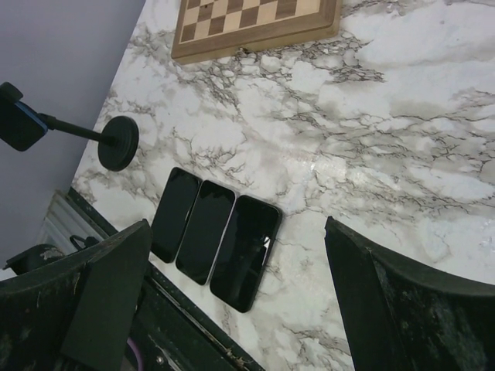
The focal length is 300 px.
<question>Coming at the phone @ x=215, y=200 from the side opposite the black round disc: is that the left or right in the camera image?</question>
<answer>Right</answer>
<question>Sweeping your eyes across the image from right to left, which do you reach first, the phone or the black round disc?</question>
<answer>The phone</answer>
